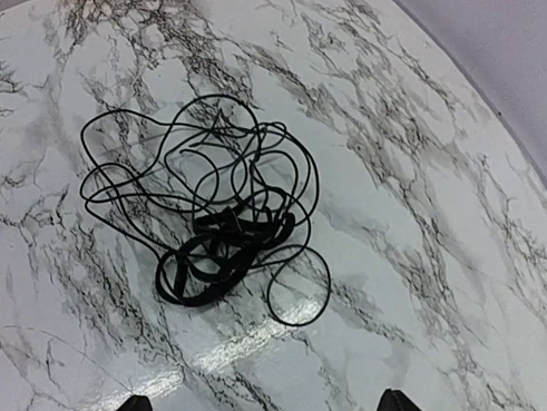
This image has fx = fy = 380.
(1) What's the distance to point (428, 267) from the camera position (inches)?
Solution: 11.6 inches
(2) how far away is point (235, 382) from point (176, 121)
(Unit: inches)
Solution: 8.1 inches
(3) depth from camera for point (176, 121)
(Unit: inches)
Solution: 12.0 inches
